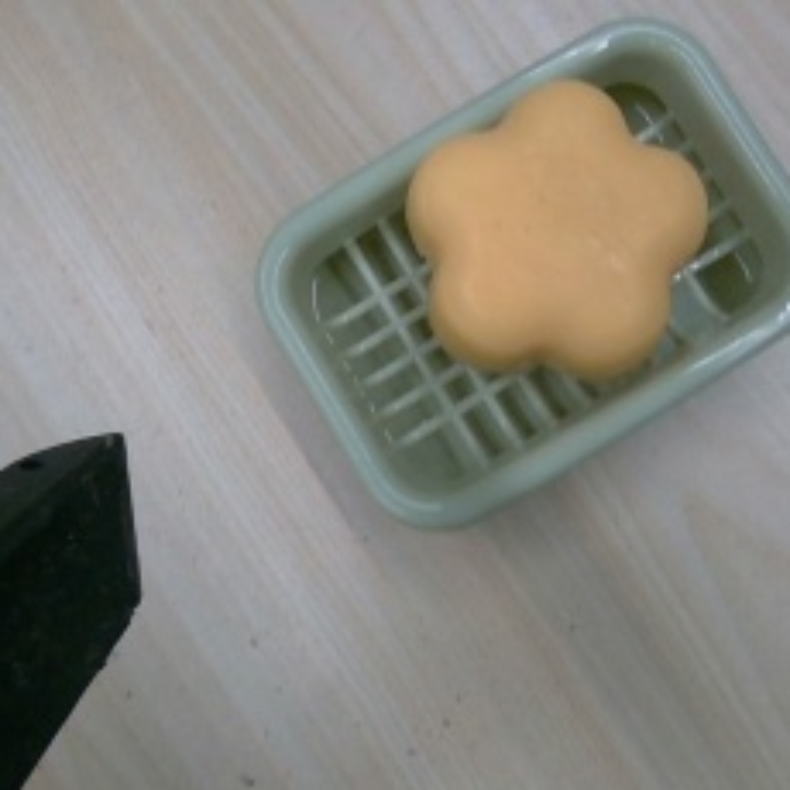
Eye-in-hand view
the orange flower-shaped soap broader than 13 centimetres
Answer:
No
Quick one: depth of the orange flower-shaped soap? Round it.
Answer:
Roughly 15 centimetres
